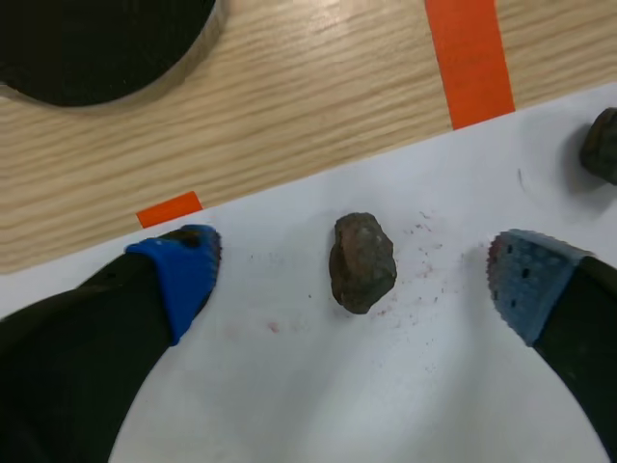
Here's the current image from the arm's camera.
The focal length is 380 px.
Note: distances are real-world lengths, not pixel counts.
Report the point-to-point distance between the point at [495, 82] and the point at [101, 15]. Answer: 113mm
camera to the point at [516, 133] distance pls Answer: 117mm
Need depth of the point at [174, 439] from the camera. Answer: 132mm
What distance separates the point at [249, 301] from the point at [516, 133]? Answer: 99mm
